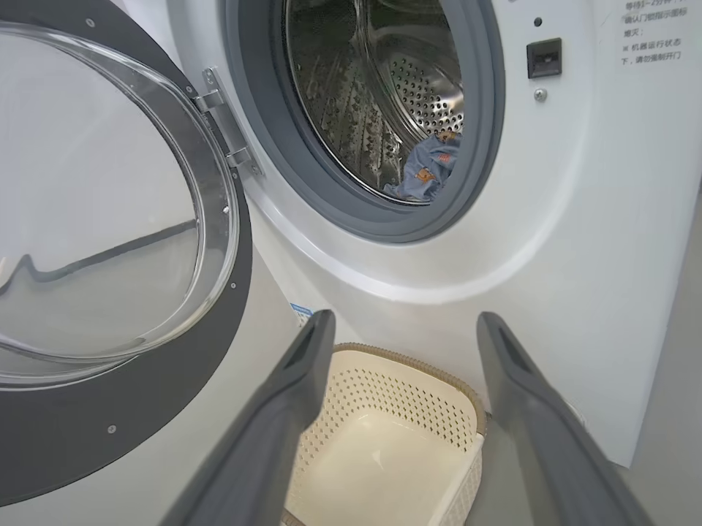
How far is the surface at (698, 69) from me, looking through this camera? Answer in cm. Digits only.
15.2
distance camera the surface at (480, 77)
Answer in cm. Digits only.
24.1
If I drew a straight line from the surface at (480, 77) to the surface at (404, 277), how long would it be? Answer in cm. Digits only.
24.5
Pick the nearer of the surface at (330, 109) and the surface at (531, 148).
surface at (531, 148)
Do you think the surface at (696, 57) or the surface at (404, 277) is closer to the camera?
surface at (696, 57)
What's the z-distance of the surface at (461, 258) from the camera? Answer in cm. Digits only.
35.4
Say how far the surface at (461, 258) is from the surface at (330, 109). Answer in cm. Digits only.
32.6
What's the spatial distance between the surface at (696, 57) and the surface at (698, 69)? Answer in cm. Digits only.
0.6
